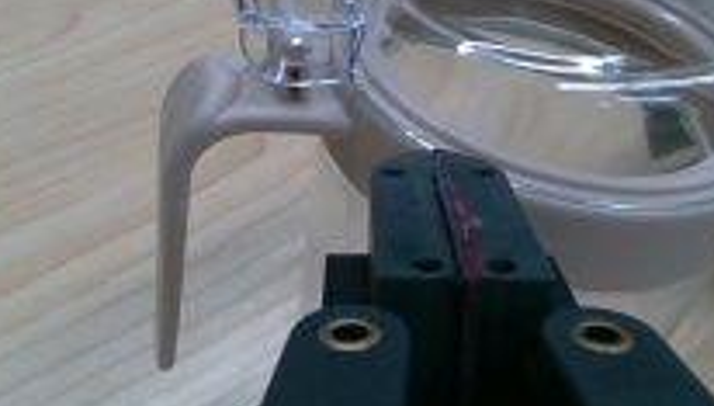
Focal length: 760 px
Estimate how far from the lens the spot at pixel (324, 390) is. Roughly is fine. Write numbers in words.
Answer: Six centimetres
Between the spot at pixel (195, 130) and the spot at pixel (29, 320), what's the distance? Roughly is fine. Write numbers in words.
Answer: Ten centimetres
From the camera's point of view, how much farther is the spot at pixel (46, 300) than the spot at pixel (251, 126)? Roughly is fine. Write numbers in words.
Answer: Eight centimetres
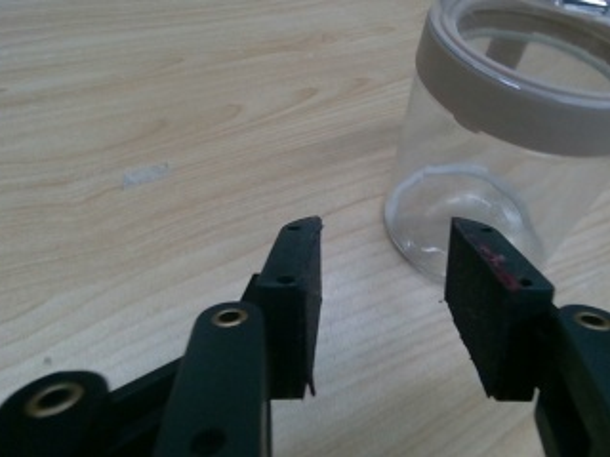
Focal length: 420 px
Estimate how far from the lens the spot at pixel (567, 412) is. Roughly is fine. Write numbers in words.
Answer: Six centimetres
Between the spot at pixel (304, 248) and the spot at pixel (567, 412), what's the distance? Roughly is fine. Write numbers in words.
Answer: Six centimetres
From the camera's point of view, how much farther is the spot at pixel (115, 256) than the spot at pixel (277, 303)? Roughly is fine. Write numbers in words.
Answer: Eleven centimetres
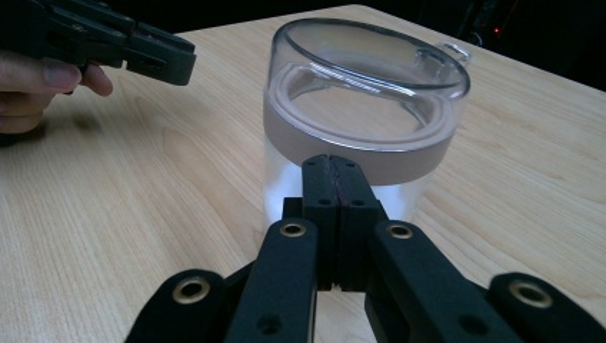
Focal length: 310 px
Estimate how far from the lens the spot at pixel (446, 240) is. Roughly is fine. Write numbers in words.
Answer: Nineteen centimetres
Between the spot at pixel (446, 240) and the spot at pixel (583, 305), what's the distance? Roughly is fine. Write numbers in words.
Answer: Seven centimetres
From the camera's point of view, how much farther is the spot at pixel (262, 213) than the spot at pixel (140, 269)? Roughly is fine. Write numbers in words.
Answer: Three centimetres
